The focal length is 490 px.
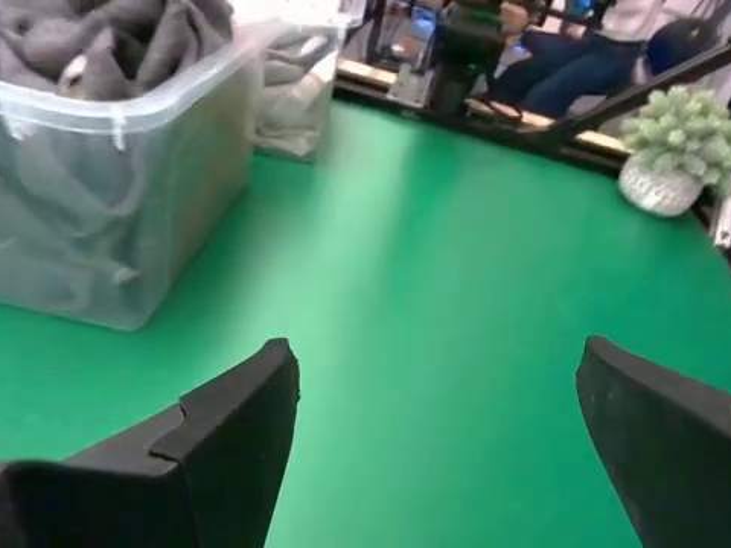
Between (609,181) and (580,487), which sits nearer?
(580,487)

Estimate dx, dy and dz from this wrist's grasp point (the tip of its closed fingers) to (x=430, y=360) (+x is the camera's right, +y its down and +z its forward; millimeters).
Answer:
(36, 48, 281)

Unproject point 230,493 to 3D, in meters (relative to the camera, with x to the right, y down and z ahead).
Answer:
(-0.019, 0.032, 0.071)

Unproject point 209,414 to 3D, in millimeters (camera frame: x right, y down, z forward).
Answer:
(-22, 20, 70)

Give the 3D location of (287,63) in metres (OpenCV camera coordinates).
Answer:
(-0.078, -0.211, 0.498)

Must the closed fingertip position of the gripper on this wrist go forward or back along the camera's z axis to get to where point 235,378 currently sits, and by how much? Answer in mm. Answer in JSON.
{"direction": "back", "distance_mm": 25}

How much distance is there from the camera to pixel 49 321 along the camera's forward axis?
13.77 inches

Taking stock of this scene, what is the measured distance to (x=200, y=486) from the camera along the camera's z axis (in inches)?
2.46

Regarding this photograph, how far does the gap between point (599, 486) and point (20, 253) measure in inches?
15.90

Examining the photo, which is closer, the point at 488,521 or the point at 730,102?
the point at 488,521

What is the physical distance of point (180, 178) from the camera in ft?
1.082

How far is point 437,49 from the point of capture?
0.646 meters

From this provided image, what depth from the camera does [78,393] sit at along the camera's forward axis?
12.29 inches

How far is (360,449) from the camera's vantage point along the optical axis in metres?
0.318

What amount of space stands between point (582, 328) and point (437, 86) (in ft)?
1.340

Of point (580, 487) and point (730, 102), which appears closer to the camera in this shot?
point (580, 487)

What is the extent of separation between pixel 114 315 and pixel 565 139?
0.636 meters

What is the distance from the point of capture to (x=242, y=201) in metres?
0.500

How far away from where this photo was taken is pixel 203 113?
0.331 m

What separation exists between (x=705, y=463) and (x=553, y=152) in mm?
735

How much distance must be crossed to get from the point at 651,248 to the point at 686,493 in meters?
0.614

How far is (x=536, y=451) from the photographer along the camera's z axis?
0.337m

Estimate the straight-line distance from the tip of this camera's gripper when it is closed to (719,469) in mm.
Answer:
56

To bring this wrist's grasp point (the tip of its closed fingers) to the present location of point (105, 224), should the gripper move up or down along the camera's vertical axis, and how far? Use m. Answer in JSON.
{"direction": "up", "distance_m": 0.049}

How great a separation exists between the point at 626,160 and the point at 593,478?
1.865 feet

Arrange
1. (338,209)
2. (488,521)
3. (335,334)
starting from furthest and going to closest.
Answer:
(338,209)
(335,334)
(488,521)

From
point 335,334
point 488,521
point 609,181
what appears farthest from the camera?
point 609,181
